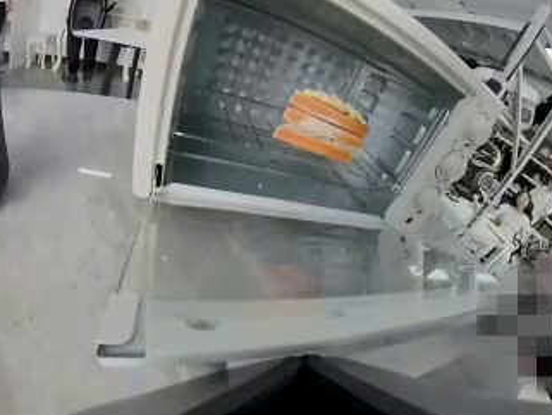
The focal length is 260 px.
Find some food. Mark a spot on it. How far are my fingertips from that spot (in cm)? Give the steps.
Where the fingertips would meet: at (317, 349), depth: about 11.0 cm
Food: at (322, 124), depth: about 30.1 cm
Ahead = object depth - fingertip depth = 30.1 - 11.0 = 19.1 cm
Right of the fingertips: about 2.0 cm
Down from the fingertips: about -18.2 cm
Straight-line distance = sqrt(ahead^2 + right^2 + down^2) = sqrt(19.1^2 + 2.0^2 + (-18.2)^2) = 26.5 cm
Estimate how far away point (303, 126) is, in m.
0.299
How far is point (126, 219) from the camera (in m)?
0.233
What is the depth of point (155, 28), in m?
0.144
